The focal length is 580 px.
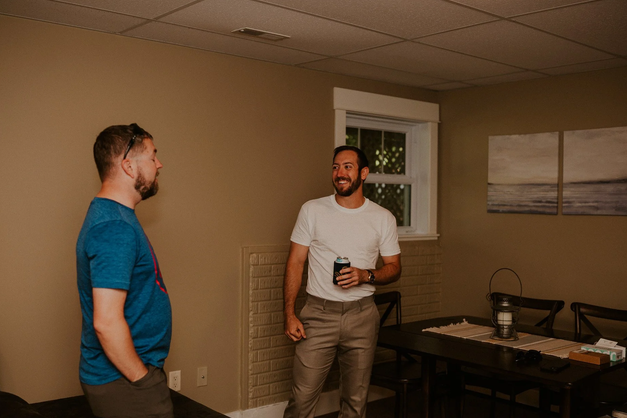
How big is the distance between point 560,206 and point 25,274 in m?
3.59

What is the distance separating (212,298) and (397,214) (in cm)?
195

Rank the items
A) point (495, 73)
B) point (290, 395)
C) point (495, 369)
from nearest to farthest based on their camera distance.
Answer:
point (495, 369), point (290, 395), point (495, 73)

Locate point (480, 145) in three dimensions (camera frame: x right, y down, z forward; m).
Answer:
(1.37, -0.52, 4.84)

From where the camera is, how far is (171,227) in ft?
11.7

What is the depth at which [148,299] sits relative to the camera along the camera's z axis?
184cm

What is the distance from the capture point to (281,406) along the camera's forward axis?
405cm

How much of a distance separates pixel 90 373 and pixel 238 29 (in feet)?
6.76

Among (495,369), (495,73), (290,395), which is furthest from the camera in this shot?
(495,73)

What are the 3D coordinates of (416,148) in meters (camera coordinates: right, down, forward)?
(0.90, -0.53, 5.09)

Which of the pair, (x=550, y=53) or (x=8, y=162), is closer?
(x=8, y=162)

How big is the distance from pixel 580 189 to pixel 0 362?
3.84 meters

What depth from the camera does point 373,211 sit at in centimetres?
327

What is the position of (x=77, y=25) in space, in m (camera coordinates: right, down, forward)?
(-1.28, -1.00, 3.17)

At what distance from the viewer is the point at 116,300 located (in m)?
1.72

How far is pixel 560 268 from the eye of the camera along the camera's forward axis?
4.33 m

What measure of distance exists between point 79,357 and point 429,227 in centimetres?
299

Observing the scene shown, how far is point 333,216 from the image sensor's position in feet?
10.5

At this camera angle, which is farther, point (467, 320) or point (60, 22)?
point (467, 320)

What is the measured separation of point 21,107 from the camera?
120 inches

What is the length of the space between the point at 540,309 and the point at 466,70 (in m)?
1.79

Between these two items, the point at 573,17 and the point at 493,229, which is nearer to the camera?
the point at 573,17

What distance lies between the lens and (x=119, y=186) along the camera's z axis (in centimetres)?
187
